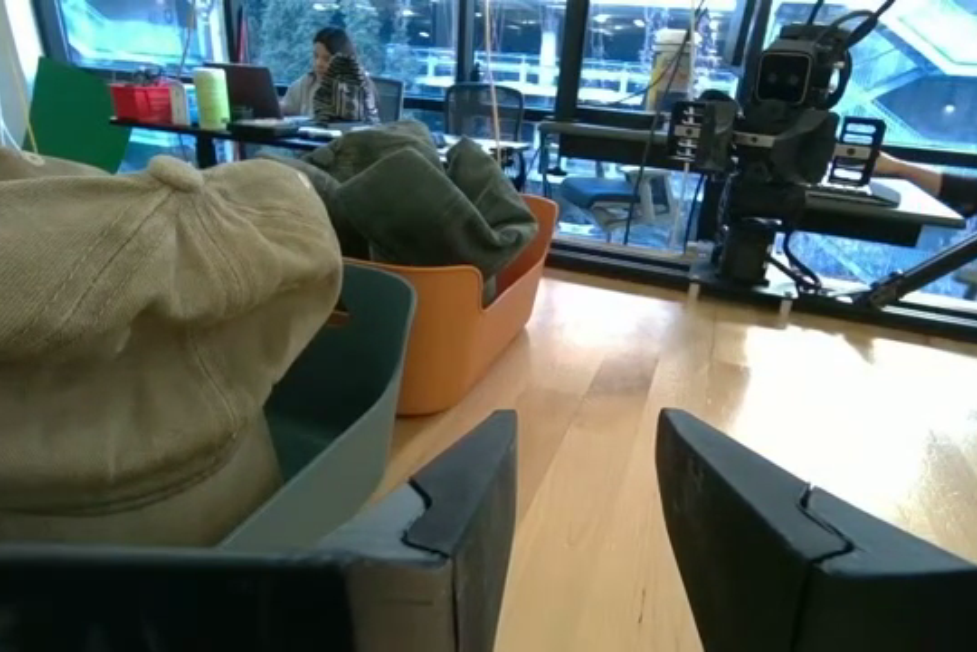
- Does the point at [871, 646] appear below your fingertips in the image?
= yes
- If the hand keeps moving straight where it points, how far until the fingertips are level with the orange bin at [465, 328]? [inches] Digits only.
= 11.2
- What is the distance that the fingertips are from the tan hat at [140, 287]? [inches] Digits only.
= 5.9
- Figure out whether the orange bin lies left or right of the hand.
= left
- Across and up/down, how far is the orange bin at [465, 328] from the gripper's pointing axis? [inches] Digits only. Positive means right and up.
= -1.9, -3.2
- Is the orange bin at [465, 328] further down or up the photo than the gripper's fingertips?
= up
